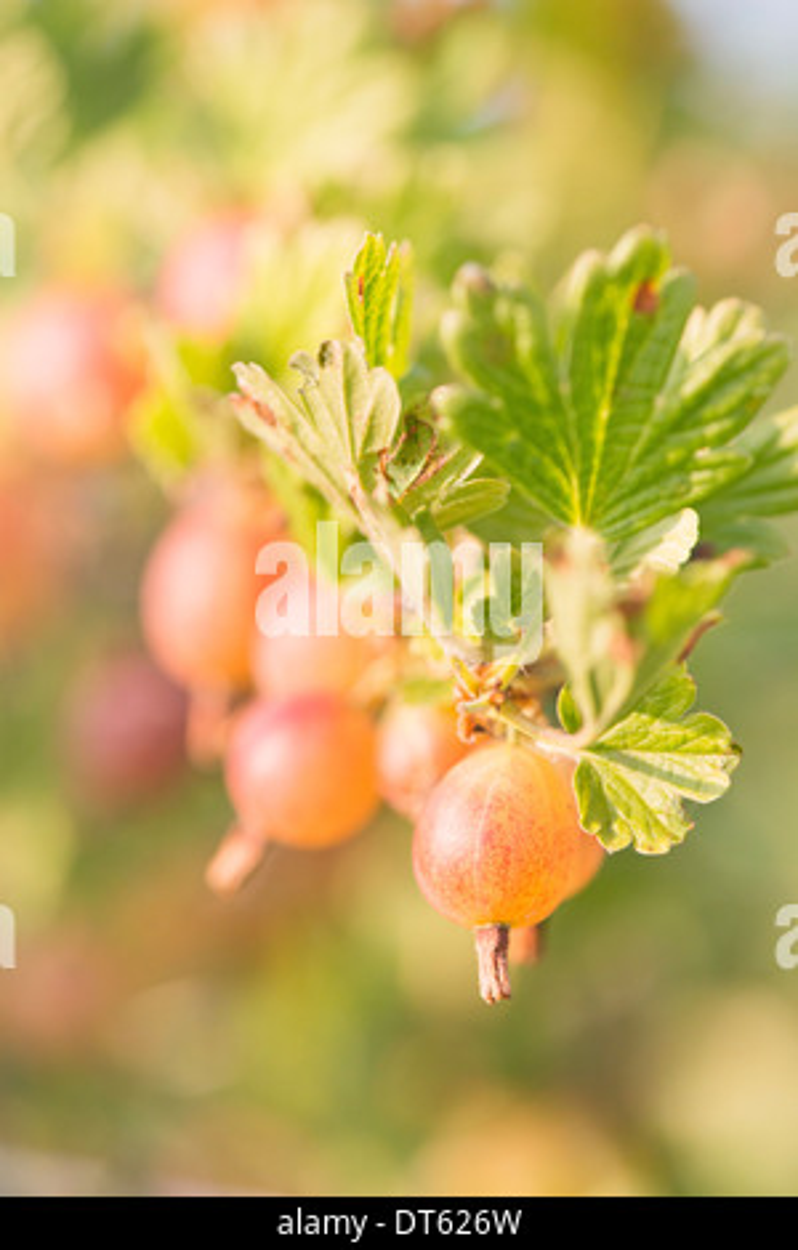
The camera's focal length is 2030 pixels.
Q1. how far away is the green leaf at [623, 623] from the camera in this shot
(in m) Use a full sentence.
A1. Measured from the camera, the green leaf at [623, 623] is 0.182 metres away.

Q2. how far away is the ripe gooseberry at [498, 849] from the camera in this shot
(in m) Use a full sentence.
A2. Measured from the camera, the ripe gooseberry at [498, 849] is 0.199 metres away.

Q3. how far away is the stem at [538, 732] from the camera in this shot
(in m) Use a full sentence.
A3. Measured from the camera, the stem at [538, 732] is 0.201 metres away.

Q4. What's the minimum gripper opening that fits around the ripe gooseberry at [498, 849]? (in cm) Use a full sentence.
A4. The width of the ripe gooseberry at [498, 849] is 1.6 centimetres.

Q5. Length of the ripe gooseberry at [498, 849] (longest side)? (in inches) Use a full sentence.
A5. The object referred to as the ripe gooseberry at [498, 849] is roughly 1.0 inches long.

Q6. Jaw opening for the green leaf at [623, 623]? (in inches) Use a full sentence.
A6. A gripper closing on the green leaf at [623, 623] needs an opening of about 0.6 inches.

